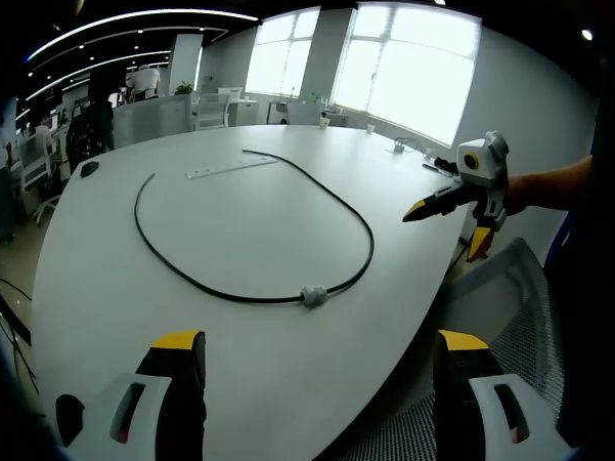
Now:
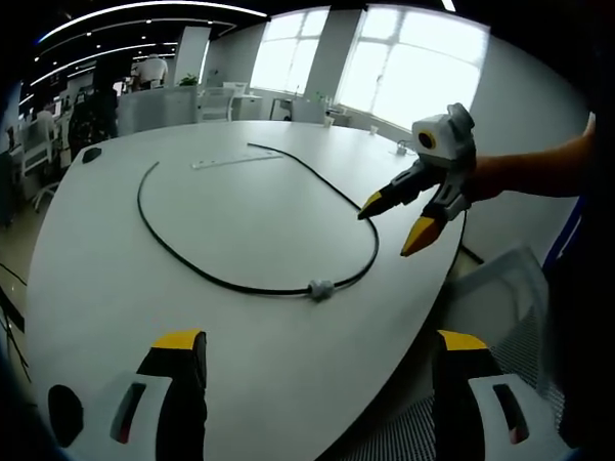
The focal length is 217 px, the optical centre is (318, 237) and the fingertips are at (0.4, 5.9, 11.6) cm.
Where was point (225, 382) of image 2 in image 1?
[223, 389]
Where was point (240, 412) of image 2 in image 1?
[239, 417]
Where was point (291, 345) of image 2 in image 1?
[285, 352]
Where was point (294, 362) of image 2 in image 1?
[288, 368]
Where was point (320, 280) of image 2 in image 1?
[312, 287]
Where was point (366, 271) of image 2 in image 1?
[361, 275]
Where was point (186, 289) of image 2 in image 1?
[182, 299]
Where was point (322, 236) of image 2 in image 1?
[318, 241]
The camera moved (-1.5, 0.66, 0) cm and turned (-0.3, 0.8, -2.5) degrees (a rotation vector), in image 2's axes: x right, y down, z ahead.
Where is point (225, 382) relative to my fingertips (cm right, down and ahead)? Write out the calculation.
In image 1: (223, 389)
Lens distortion: too large to triangulate
Depth ≈ 15.6 cm
Right of the camera ≈ -8.7 cm
Down from the camera ≈ 13.6 cm
From the fingertips = (right, down, depth) - fingertips = (-8.7, 13.6, 15.6) - (0.4, 5.9, 11.6) = (-9.1, 7.7, 4.0) cm
Would closing now pinch that exact spot? no
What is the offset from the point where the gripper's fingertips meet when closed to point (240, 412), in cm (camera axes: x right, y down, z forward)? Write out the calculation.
In image 1: (239, 417)
Lens distortion: too large to triangulate
Depth ≈ 13.8 cm
Right of the camera ≈ -7.0 cm
Down from the camera ≈ 15.7 cm
From the fingertips = (right, down, depth) - fingertips = (-7.0, 15.7, 13.8) - (0.4, 5.9, 11.6) = (-7.4, 9.8, 2.2) cm
Would closing now pinch that exact spot? no
